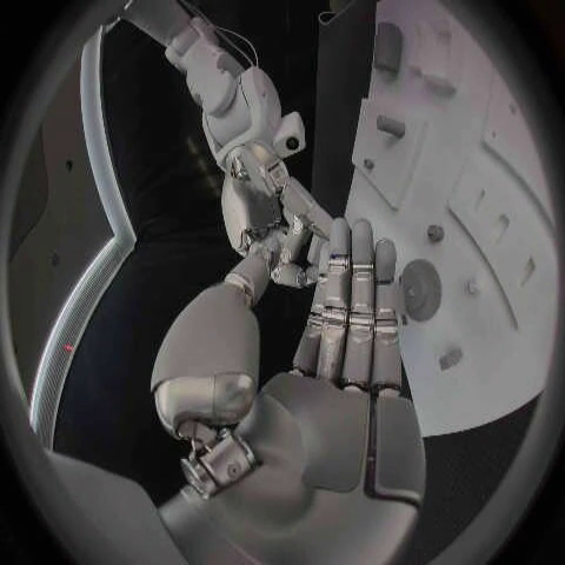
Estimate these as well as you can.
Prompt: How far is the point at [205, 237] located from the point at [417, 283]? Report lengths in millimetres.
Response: 1496 millimetres.

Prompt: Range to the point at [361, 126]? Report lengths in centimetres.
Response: 20.9 centimetres.

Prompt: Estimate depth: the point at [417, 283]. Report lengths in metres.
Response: 0.145 metres.

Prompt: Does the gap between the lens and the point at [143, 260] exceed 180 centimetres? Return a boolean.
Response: False

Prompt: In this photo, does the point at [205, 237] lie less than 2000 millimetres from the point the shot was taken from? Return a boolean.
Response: True

